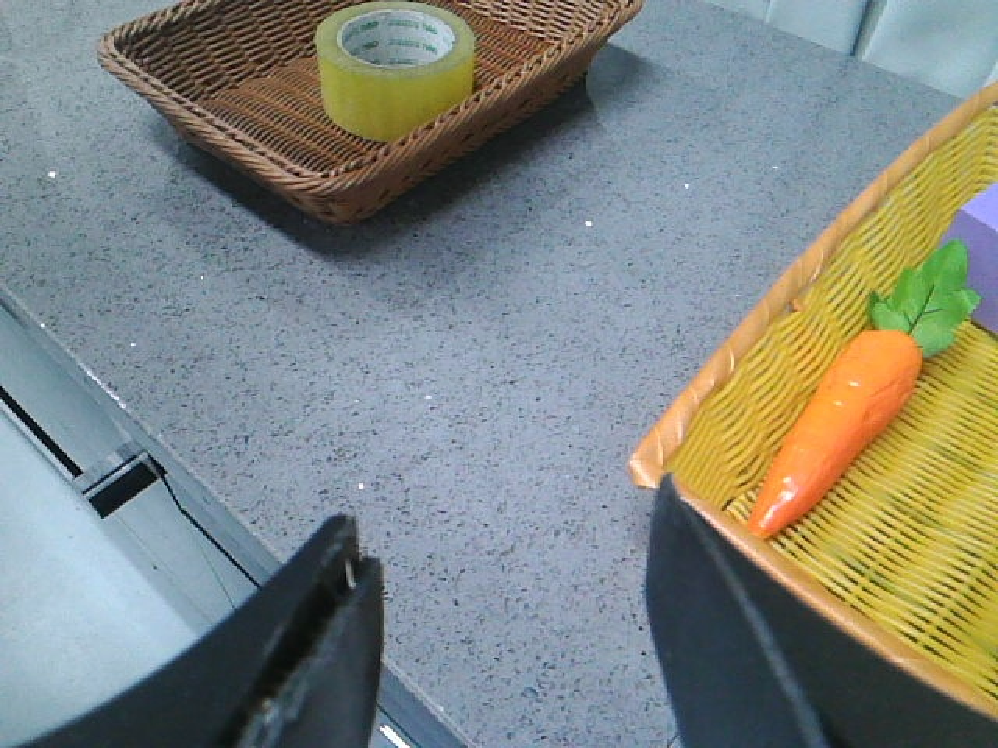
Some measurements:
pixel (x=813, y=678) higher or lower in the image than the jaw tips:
lower
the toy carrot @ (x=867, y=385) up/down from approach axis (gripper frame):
7.3cm down
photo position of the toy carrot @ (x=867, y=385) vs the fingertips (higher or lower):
higher
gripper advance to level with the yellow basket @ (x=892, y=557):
20.1cm
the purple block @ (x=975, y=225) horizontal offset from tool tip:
25.1cm right
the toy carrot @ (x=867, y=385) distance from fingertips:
31.2cm
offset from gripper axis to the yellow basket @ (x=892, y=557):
17.6cm right, 13.8cm down
